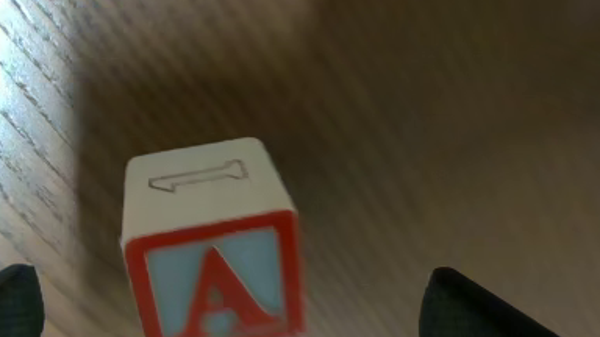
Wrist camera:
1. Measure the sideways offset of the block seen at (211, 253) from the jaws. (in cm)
0.2 left
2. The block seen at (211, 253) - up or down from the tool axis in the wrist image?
up
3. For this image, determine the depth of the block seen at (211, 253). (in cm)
8.6
